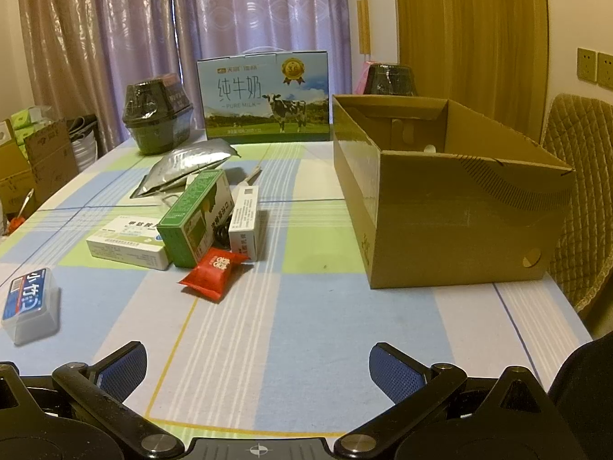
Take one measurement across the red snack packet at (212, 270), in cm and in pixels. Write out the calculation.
True size: about 5.0 cm
Opposite edges: (198, 293), (226, 250)
Size in the image = sqrt((226 - 198)^2 + (293 - 250)^2) = 51 px
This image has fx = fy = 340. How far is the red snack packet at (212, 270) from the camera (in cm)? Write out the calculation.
Depth = focal length * true size / size in the image = 340 * 5.0 / 51 = 33.3 cm
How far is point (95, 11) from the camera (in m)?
1.232
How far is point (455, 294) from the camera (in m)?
0.275
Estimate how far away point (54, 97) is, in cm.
157.1
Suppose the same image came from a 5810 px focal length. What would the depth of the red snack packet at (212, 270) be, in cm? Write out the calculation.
Depth = focal length * true size / size in the image = 5810 * 5.0 / 51 = 569.6 cm
